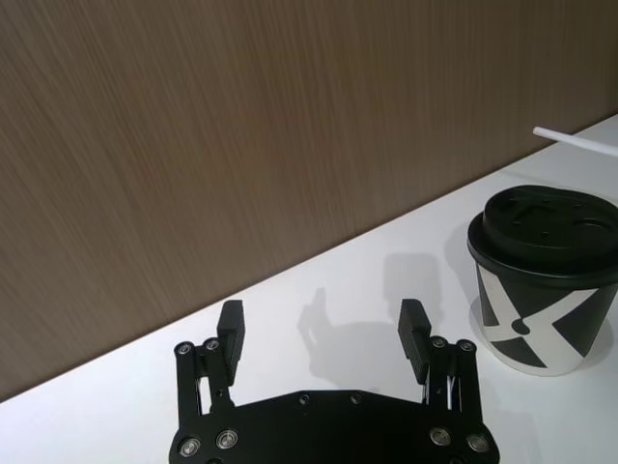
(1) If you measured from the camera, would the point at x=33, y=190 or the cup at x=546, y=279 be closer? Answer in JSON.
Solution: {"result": "cup at x=546, y=279"}
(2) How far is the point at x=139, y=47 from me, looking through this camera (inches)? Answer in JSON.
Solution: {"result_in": 11.3}
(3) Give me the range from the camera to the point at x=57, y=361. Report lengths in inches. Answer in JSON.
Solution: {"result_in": 13.8}
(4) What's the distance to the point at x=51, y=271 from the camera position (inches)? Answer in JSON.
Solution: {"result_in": 12.6}
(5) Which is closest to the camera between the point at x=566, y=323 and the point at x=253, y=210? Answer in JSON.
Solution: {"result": "point at x=566, y=323"}
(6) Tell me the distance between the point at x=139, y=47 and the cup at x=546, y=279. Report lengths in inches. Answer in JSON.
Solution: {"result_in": 12.5}
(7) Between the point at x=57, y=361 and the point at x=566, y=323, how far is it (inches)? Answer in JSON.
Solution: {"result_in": 16.2}
